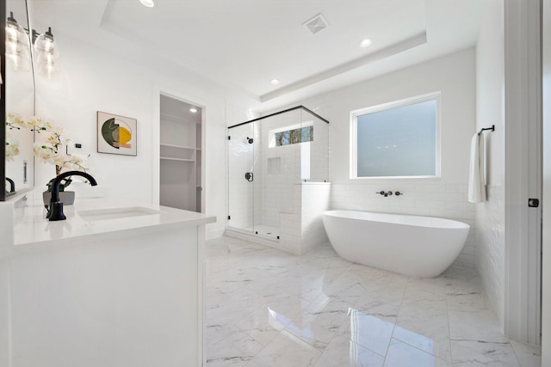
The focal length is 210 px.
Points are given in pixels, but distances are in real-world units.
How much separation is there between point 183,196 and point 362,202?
3620 millimetres

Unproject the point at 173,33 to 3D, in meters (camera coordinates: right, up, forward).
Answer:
(-1.15, 1.70, 2.40)

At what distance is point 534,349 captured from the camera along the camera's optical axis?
4.29 feet

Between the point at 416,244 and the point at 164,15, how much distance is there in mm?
3458

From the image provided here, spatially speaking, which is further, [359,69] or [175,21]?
[359,69]

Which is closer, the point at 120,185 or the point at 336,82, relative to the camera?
the point at 120,185

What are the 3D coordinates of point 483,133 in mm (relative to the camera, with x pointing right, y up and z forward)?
(1923, 462, 1965)

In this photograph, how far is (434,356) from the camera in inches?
49.4

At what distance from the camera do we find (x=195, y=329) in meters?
0.98

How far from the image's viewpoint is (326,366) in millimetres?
1188

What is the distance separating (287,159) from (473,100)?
2.53 m

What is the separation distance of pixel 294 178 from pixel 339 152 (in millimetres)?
880

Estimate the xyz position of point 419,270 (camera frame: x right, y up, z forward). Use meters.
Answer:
(1.50, -0.91, 2.22)

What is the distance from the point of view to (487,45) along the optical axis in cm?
190

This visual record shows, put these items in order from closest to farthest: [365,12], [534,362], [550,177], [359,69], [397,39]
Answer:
[550,177]
[534,362]
[365,12]
[397,39]
[359,69]

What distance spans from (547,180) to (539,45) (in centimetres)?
112

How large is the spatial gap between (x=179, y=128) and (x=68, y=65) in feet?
7.40

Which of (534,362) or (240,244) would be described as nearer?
(534,362)

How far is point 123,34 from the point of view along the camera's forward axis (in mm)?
2385

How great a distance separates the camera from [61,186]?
1.40m

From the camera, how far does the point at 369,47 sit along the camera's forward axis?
8.64 feet

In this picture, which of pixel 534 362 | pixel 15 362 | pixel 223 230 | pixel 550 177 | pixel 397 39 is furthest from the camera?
pixel 223 230

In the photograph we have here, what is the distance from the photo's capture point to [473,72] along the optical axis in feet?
8.19
